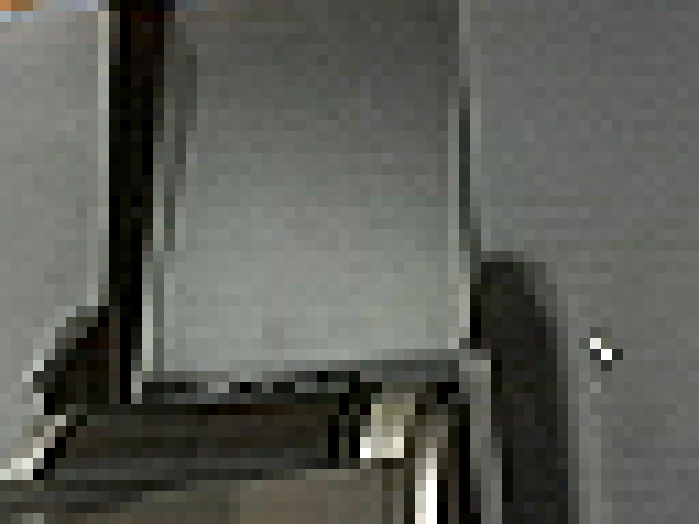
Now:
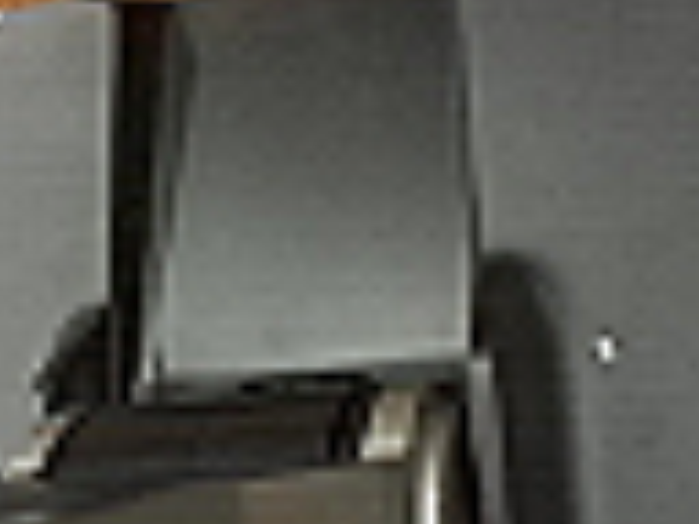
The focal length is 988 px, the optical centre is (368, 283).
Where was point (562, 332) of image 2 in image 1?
[560, 333]
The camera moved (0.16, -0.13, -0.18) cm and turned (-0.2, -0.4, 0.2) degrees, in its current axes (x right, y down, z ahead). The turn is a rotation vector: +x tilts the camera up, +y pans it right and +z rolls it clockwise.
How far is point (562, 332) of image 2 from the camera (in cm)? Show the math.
Same point in image 1: (560, 333)
Lens distortion: small
Corrected for the turn = (560, 333) rotated by (0.2, 0.4, -0.2) degrees = (567, 329)
Parallax in x = 567 - 562 = 5 px, too small to triangulate
Depth by eye ~ 40.1 cm
